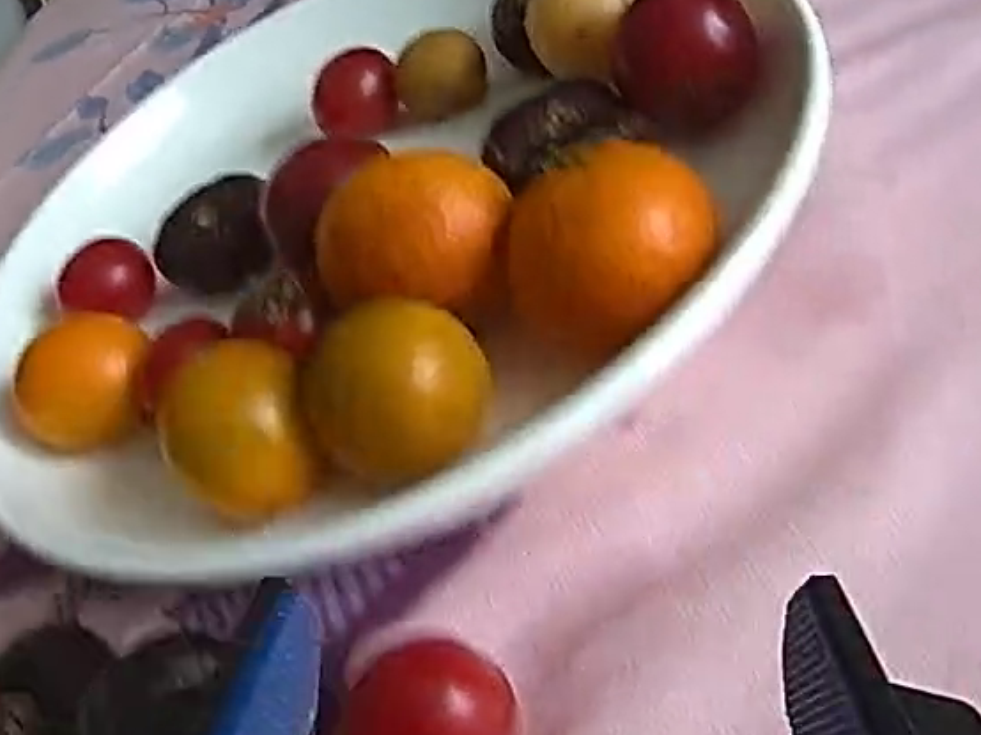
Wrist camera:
(1) Picture-wise, does getting the dark red plum to the small tomato at (429,719) require moving it down or up?
Solution: down
(2) In terms of width, is the dark red plum larger than 0.05 m? (Y/N)
Solution: N
(3) Someone wants to drag the small tomato at (429,719) to the dark red plum. Do they drag it right or left in the picture?
Solution: right
(4) If the dark red plum were pushed to the small tomato at (429,719), would it move closer to the viewer or farther from the viewer?
Solution: closer
